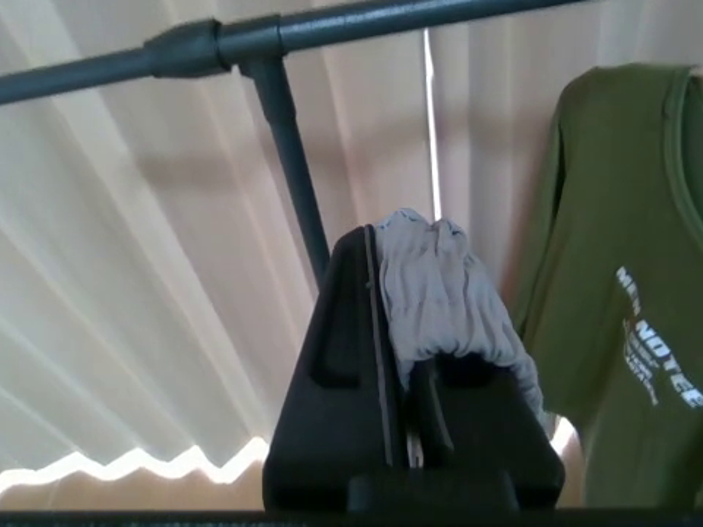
[request] what is distance of the spot at pixel <245, 422> to the camera
Report lengths in meters. Number only.
[reply] 1.212
[request] what is distance of the spot at pixel <690, 169> to the camera
Report lengths in meters. Number only.
[reply] 0.367
[request] what is distance of the spot at pixel <94, 385> to the camera
Report lengths in meters. Number only.
[reply] 1.035
[request] what is distance of the spot at pixel <470, 28> to the camera
Report lengths in meters. Number only.
[reply] 0.530
[request] what is distance of the spot at pixel <615, 189> to the camera
Report lengths in meters. Number only.
[reply] 0.460
